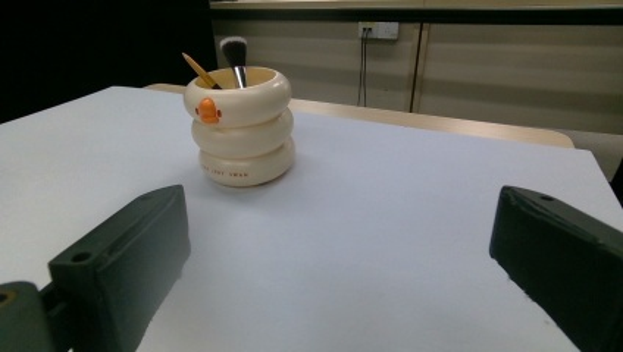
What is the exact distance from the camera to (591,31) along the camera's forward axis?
3.839 feet

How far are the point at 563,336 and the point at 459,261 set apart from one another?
0.068 m

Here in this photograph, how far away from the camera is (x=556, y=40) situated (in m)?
1.218

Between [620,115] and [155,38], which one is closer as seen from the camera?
[155,38]

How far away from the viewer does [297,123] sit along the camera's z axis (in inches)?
17.78

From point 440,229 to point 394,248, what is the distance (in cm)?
4.6

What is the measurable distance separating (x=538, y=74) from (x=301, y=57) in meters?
1.034

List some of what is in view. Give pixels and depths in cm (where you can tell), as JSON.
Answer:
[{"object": "makeup brush", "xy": [237, 60], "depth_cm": 32.5}, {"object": "wooden stick", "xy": [199, 71]}]

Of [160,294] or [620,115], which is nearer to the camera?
[160,294]

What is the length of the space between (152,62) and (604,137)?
2.071 m

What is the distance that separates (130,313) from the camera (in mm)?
65

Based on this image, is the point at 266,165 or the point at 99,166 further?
the point at 99,166

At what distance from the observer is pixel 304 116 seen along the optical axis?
471 millimetres

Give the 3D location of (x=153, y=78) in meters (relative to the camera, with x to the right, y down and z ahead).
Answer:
(-0.560, -0.346, 1.131)

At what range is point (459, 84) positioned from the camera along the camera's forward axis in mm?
1421

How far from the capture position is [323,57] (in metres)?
1.554

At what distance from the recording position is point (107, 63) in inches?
38.44

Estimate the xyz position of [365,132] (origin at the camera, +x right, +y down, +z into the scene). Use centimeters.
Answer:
(7.0, -5.6, 41.7)
